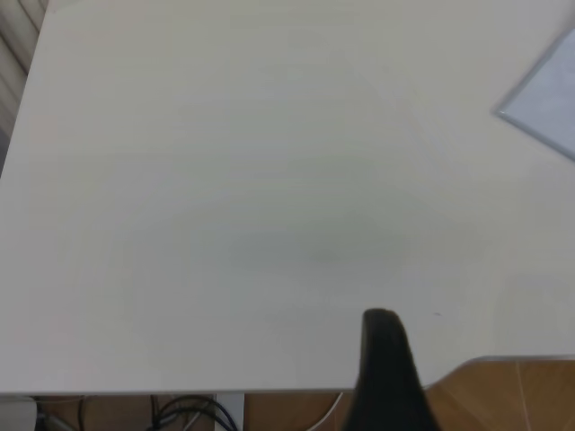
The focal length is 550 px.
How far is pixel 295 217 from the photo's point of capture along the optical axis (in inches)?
20.49

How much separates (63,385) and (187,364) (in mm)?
102

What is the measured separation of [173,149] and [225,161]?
0.06 metres

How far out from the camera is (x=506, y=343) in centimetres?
46.0

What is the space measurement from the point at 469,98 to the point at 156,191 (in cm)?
33.0

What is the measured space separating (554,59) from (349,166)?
0.817ft

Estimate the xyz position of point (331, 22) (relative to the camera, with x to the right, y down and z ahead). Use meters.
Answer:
(0.043, -0.224, 0.621)

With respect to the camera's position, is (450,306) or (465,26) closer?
(450,306)

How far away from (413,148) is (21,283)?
1.280 feet

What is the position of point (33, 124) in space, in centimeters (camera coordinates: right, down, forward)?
(-27.1, -10.2, 58.0)

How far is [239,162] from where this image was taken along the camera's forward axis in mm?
550

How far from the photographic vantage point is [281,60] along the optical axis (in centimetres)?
60.2

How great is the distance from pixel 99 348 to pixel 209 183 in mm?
181

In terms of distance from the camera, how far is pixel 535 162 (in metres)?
0.53

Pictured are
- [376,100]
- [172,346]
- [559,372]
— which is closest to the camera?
[172,346]

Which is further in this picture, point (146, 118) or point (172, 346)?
point (146, 118)

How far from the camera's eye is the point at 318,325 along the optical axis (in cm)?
47.4

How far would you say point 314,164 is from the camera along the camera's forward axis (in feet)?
1.79

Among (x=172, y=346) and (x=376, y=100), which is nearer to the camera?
(x=172, y=346)

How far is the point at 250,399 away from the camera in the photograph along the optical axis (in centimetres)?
119.7

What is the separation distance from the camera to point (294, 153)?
0.55 m

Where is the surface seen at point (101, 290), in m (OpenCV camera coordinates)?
(-0.172, 0.062, 0.497)

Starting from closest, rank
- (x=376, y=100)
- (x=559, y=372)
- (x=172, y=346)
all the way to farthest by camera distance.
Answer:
(x=172, y=346)
(x=376, y=100)
(x=559, y=372)
